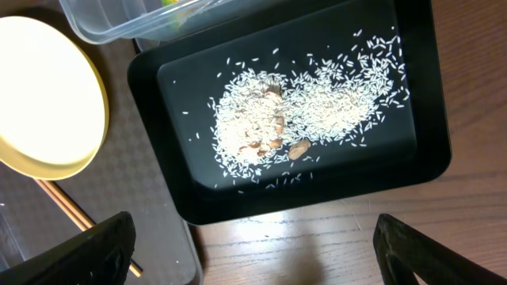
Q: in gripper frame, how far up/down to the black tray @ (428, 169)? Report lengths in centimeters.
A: down by 5.3 cm
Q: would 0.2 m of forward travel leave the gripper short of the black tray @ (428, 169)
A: no
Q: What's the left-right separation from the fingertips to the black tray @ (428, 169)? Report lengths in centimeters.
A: right by 16.6 cm
